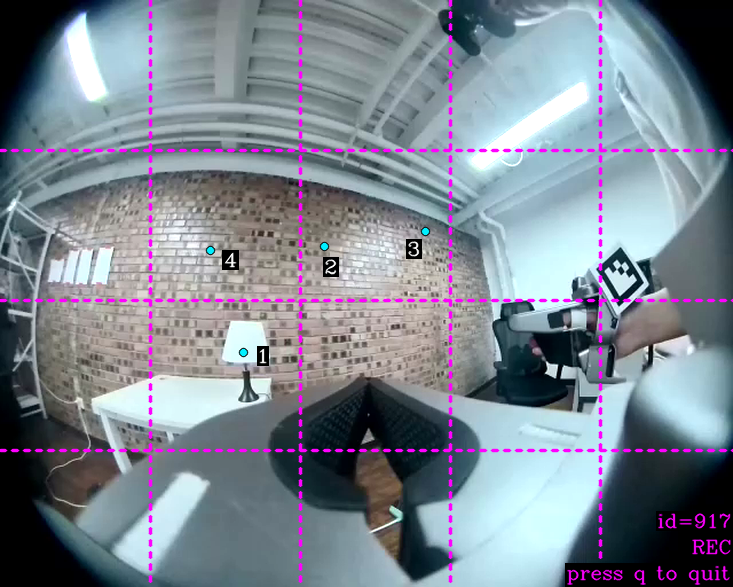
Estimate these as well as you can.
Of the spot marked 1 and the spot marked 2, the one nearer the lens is the spot marked 1.
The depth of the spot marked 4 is 0.96 m.
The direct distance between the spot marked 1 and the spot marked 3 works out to 2.10 m.
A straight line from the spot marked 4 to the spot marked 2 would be 0.87 m long.
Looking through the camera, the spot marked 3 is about 1.99 m away.
